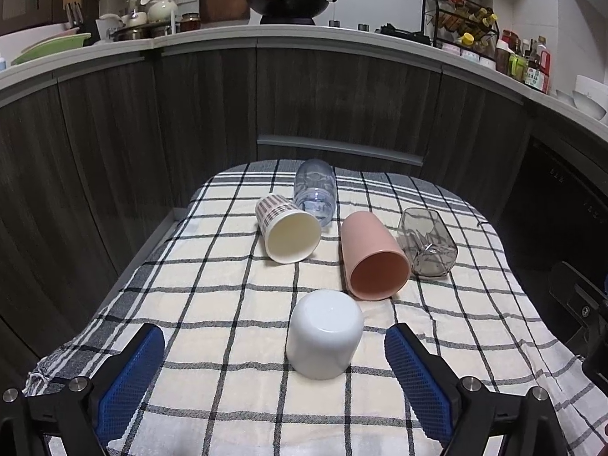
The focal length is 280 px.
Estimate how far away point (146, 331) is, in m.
0.094
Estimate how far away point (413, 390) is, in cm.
7.8
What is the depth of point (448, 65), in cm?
61.5
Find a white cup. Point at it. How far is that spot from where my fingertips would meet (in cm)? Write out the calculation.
Where the fingertips would meet: pixel (274, 320), depth ≈ 13.1 cm
White cup: pixel (324, 333), depth ≈ 21.1 cm
Forward = object depth − fingertip depth = 21.1 − 13.1 = 8.0 cm
Right of the fingertips ≈ 4.0 cm
Down from the fingertips ≈ 3.3 cm
Total distance = √(forward² + right² + down²) = √(8.0² + 4.0² + 3.3²) = 9.5 cm
